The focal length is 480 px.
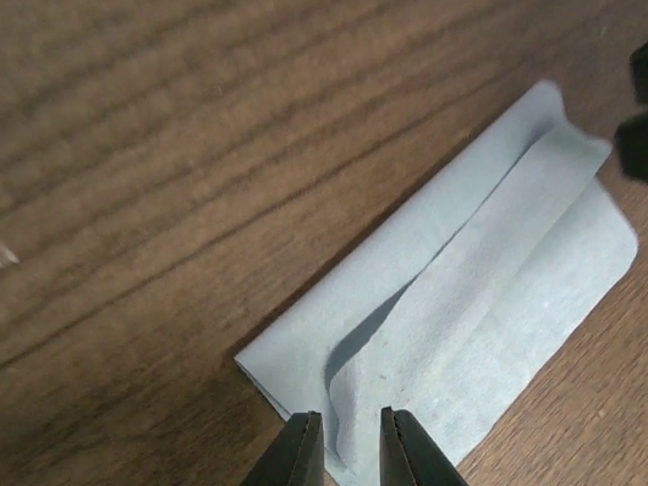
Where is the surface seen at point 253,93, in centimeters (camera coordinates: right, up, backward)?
(-2.0, 4.3, -14.1)

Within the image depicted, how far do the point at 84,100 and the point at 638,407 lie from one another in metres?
0.20

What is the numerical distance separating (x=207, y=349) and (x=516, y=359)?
93mm

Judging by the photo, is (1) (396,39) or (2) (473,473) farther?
(1) (396,39)

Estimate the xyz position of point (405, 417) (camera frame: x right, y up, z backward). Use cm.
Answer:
(1.5, -3.1, -8.4)

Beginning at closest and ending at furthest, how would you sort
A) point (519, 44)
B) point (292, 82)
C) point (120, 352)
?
point (120, 352) → point (292, 82) → point (519, 44)

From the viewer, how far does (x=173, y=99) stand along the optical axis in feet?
0.44

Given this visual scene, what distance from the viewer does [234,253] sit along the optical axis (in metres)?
0.13

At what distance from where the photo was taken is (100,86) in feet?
0.43

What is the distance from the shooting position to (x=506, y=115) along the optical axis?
160 millimetres

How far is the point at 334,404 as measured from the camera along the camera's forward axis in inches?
4.89

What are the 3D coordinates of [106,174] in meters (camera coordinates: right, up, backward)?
(-0.055, 0.017, -0.125)

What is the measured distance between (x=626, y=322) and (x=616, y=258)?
0.02m

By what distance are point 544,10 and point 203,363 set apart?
173mm

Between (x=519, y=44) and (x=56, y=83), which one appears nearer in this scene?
(x=56, y=83)

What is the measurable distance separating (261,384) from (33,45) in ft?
0.34

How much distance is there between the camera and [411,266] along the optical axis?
14.0 centimetres

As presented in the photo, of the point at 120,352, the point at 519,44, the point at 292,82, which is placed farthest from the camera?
the point at 519,44

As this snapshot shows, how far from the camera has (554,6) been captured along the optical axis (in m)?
0.18

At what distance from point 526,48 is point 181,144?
12.7 cm

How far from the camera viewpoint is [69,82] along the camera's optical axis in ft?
0.42

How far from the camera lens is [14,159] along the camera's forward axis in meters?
0.12
